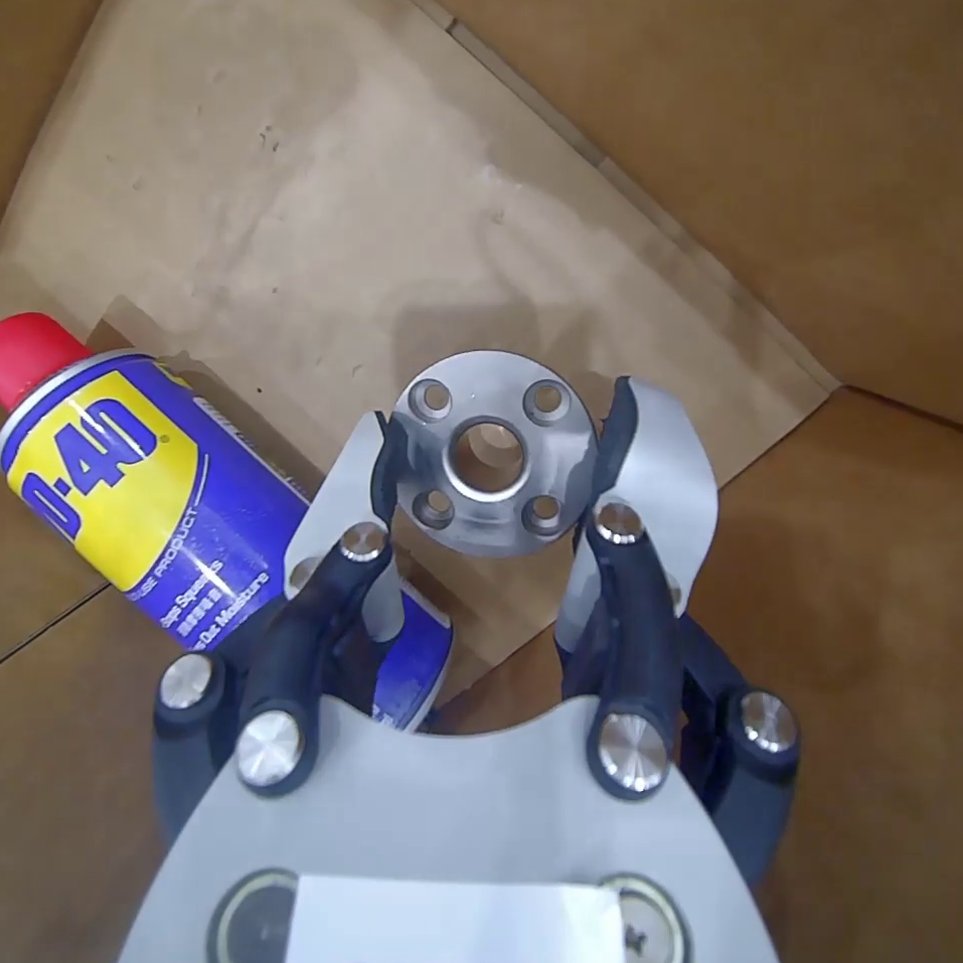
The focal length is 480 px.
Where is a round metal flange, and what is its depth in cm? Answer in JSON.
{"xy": [495, 479], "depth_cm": 12.7}
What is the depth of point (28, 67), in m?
0.15
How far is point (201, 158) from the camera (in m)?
0.17
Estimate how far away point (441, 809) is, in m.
0.05
